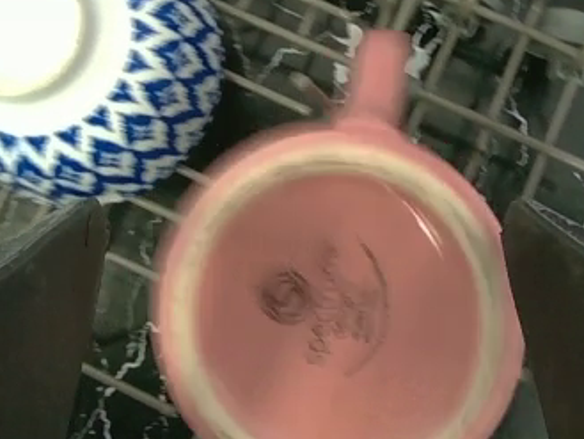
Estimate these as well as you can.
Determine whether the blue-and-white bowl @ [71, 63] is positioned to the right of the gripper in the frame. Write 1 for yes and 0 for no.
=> 0
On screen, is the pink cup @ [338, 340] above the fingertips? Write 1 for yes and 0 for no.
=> 0.
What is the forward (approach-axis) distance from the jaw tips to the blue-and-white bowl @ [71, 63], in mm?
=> About 86 mm, forward only.
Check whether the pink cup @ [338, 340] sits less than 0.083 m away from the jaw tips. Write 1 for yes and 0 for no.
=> 1
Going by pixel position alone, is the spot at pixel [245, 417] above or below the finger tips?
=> The spot at pixel [245, 417] appears below the finger tips in the camera image.
